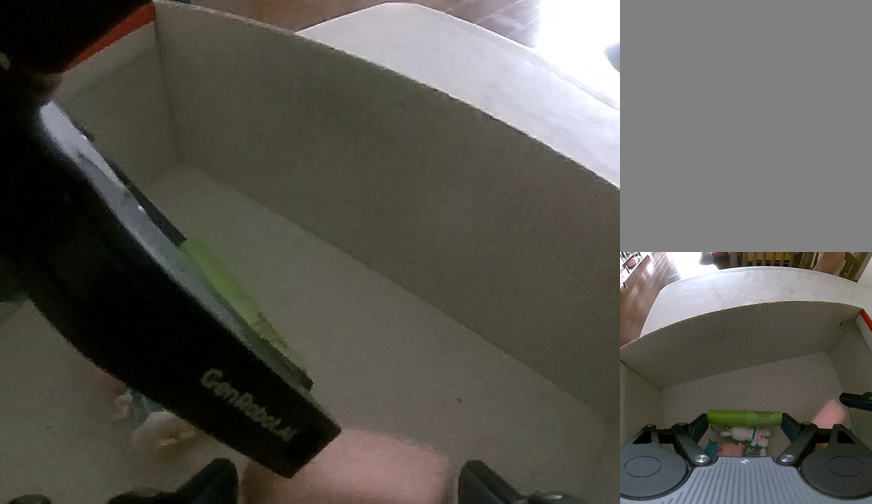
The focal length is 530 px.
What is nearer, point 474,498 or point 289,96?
point 474,498

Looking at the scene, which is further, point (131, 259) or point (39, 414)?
point (39, 414)

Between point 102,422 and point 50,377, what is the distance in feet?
0.127

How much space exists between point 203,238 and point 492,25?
2175 mm

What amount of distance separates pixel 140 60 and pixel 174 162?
74 mm

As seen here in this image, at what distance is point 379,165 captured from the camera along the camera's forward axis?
0.216 meters

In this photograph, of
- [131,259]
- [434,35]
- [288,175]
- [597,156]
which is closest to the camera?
[131,259]

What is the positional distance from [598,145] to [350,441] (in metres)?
0.315

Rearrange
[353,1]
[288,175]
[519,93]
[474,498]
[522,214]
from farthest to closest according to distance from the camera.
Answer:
[353,1] > [519,93] > [288,175] > [522,214] > [474,498]

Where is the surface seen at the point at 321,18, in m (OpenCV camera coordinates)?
(0.029, -0.947, 1.990)

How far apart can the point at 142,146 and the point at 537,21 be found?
7.866 feet

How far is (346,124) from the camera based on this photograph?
0.700 ft

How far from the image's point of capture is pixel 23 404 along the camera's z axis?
0.711 feet

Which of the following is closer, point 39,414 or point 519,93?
point 39,414

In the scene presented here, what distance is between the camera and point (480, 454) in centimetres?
20.2

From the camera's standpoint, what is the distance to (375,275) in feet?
0.847

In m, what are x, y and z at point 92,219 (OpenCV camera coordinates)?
(-0.033, -0.006, 0.076)

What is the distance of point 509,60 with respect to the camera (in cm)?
40.2

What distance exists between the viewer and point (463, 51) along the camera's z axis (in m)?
0.407

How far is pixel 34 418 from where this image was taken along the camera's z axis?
0.212m

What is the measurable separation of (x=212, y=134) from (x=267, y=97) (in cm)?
5.3

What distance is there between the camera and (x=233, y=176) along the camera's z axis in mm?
287

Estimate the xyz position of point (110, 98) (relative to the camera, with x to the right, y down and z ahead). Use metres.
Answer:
(-0.092, -0.074, 0.227)
